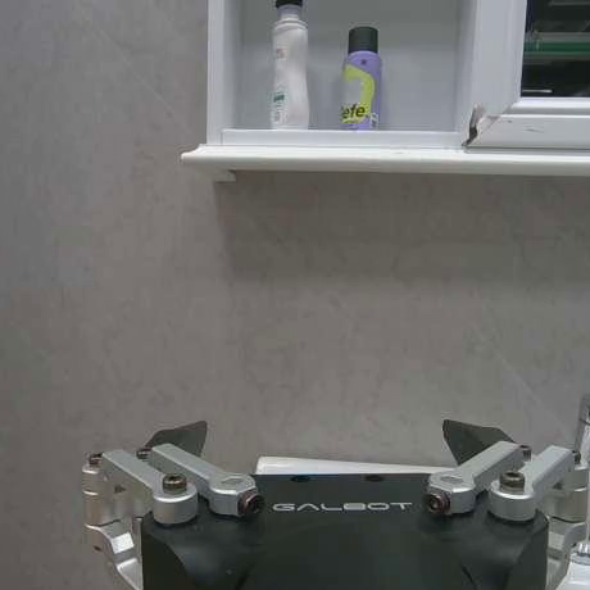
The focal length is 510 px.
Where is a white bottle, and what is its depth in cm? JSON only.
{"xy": [289, 64], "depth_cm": 54.3}
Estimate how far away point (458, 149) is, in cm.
50.5
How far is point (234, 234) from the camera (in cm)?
64.1
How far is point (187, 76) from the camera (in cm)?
62.5
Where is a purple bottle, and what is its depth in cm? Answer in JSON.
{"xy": [361, 80], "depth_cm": 54.5}
